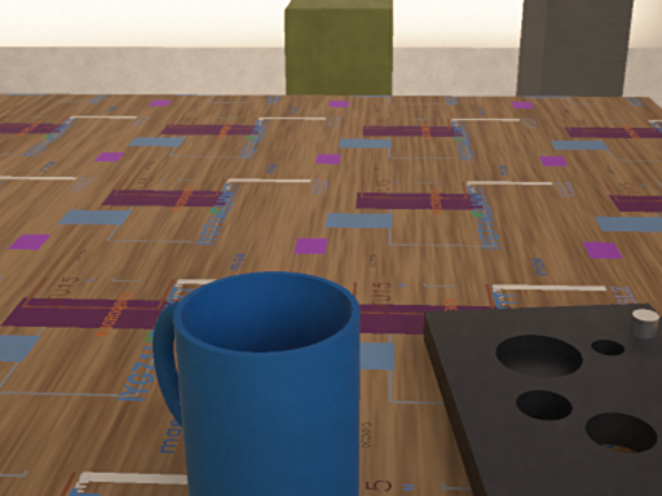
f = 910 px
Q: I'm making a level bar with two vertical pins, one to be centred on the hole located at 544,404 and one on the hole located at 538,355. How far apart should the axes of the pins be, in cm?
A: 4.9 cm
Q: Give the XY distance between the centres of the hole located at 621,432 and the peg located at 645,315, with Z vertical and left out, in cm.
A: 10.5 cm
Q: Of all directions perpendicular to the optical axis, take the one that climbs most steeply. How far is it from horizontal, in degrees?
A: 67°
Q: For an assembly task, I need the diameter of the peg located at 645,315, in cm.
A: 1.4 cm
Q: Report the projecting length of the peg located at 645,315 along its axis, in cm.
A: 1.1 cm
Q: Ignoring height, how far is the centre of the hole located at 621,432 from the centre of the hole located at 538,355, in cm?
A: 7.6 cm
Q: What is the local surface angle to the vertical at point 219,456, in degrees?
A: 0°
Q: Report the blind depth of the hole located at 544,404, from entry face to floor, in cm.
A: 1.5 cm
